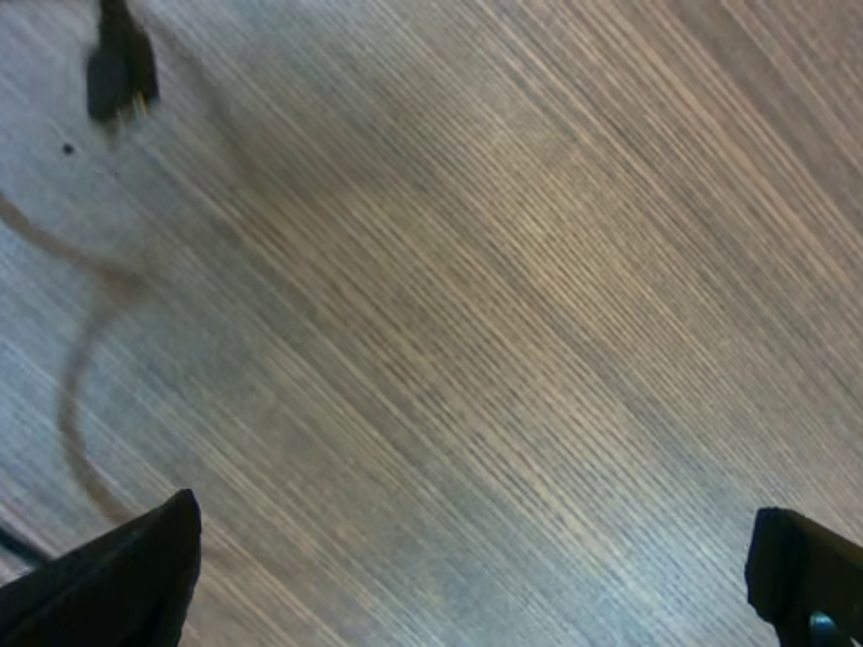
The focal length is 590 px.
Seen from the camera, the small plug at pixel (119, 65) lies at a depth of 18.3 centimetres.
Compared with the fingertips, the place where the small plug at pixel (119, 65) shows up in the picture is higher.
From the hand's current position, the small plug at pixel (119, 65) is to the left.
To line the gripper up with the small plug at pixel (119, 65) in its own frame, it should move 11.6 centimetres left and 6.9 centimetres up.
